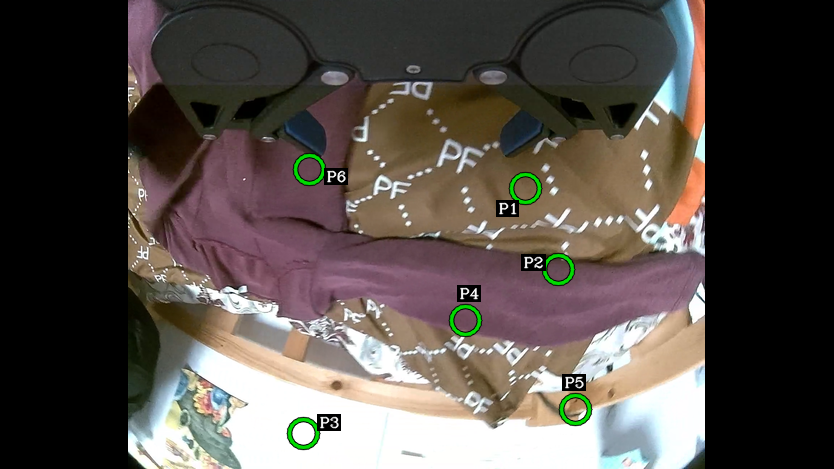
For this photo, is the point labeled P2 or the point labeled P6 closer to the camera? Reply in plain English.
the point labeled P2
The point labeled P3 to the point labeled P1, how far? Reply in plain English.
About 64.0 cm, straight-line.
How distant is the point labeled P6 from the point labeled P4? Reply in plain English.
The distance is about 23.7 cm.
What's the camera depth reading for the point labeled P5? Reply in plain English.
Roughly 36.0 cm.
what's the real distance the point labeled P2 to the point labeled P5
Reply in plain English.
40.7 cm or so.
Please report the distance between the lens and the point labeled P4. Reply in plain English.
The point labeled P4 sits about 28.2 cm away.
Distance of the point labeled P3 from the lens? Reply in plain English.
42.3 cm from the camera.
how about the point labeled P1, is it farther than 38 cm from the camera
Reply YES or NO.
NO
